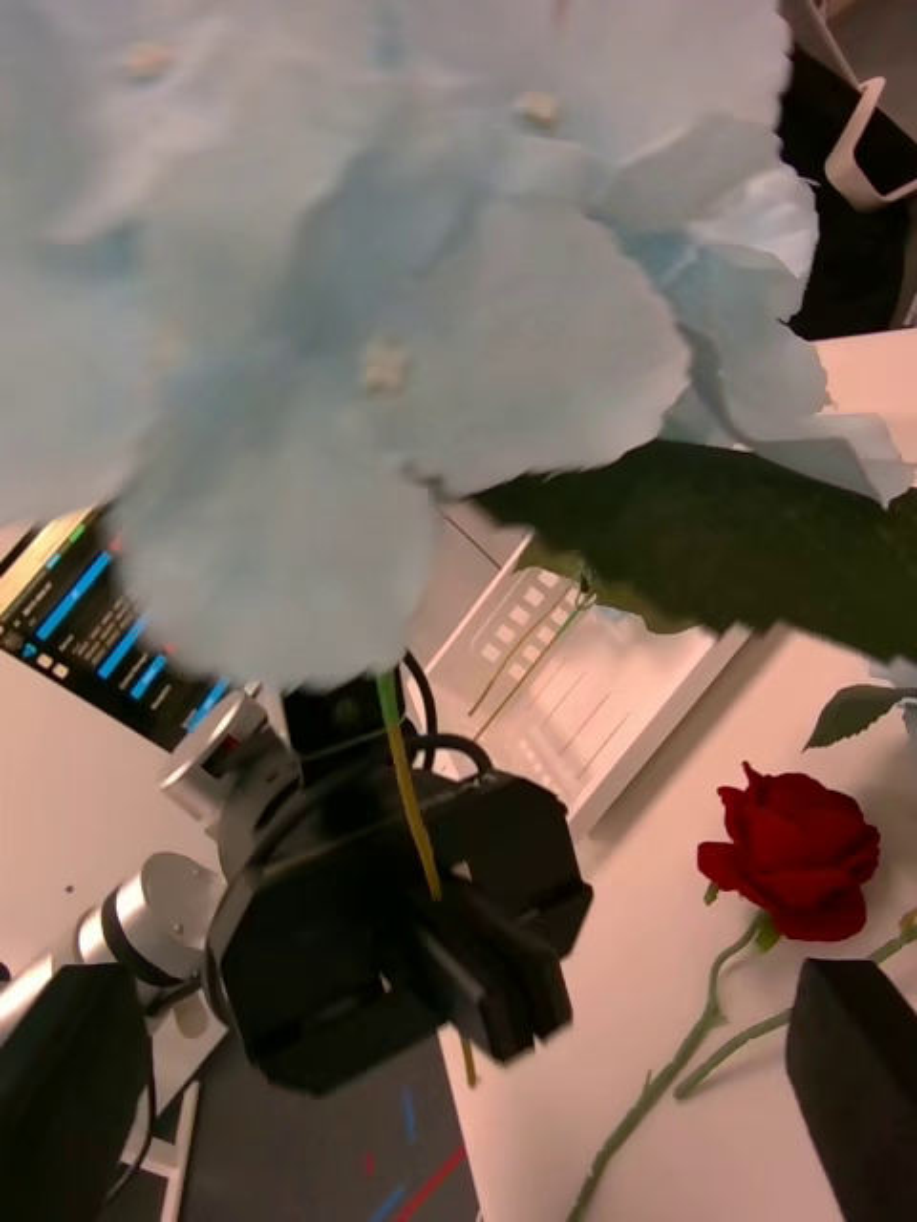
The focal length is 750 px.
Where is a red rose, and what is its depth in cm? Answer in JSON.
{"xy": [797, 850], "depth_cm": 38.8}
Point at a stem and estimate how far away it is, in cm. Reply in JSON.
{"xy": [711, 1016], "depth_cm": 42.9}
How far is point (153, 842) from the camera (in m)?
2.452
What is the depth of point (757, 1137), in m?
0.371
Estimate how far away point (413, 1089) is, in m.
1.803
